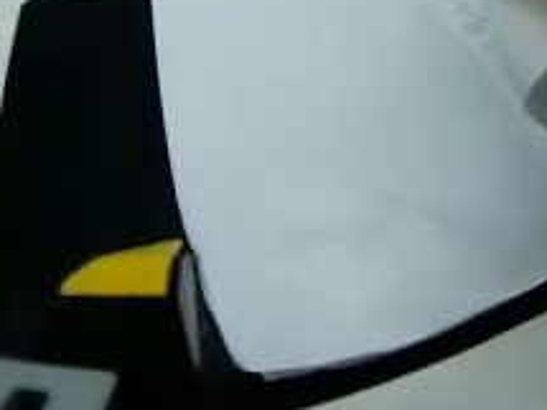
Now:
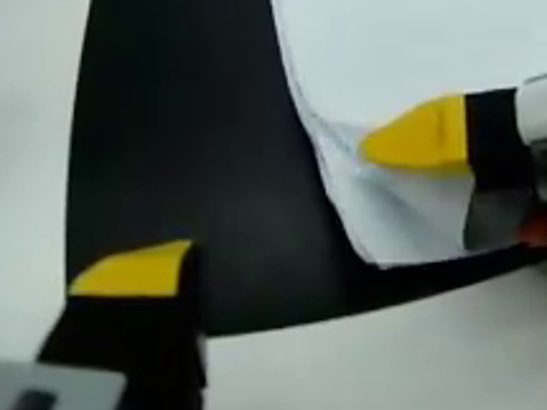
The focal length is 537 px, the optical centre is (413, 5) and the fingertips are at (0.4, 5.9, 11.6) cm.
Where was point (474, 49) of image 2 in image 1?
[353, 136]
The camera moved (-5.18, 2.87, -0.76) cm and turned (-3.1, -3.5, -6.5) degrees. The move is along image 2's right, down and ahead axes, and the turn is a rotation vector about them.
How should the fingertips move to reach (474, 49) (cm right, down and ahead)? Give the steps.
Same point in image 1: (353, 136)
Lens distortion: small
Corrected for the turn = (353, 136) rotated by (3.1, 3.5, 6.5) degrees = (374, 99)
Disparity in x = 374 - 474 = -100 px
Pixels from centre = 374 - 413 = -39 px
Depth = (focal length * move right - pixels from centre * move ahead) / disparity = (537 * (-5.18) - (-39) * (-0.76)) / (-100) = (-2781.66 - 29.64) / (-100) = -2811.3 / (-100) = 28.1 cm
Right of the camera = (x - centre x) * depth / focal length = (474 - 413) * 28.1 / 537 = 3.2 cm
Down from the camera = (y - centre y) * depth / focal length = (49 - 5) * 28.1 / 537 = 2.3 cm
From the fingertips = (right, down, depth) - fingertips = (3.2, 2.3, 28.1) - (0.4, 5.9, 11.6) = (2.8, -3.6, 16.5) cm
Between the fingers? no
